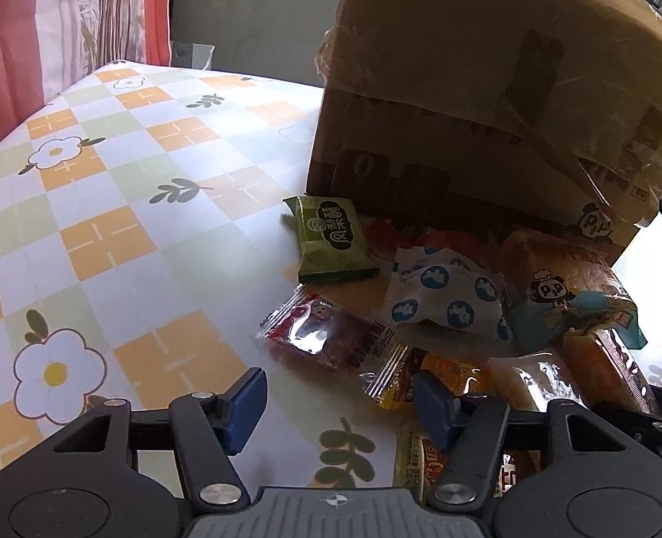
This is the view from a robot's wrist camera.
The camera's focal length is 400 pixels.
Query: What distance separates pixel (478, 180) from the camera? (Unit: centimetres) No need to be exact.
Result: 26 cm
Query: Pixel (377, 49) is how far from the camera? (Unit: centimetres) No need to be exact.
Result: 21 cm
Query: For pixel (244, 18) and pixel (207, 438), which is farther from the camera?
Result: pixel (244, 18)
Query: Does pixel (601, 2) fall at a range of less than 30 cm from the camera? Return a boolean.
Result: true
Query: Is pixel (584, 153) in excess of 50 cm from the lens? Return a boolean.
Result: false
